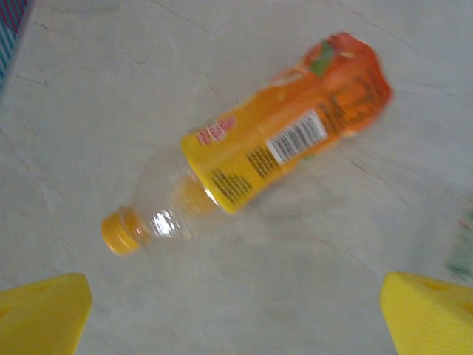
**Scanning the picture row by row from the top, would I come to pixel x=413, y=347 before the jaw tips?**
No

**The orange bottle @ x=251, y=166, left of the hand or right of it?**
Right

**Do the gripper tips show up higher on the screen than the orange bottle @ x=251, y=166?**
No

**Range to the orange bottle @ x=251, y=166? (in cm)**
Approx. 17.1 cm

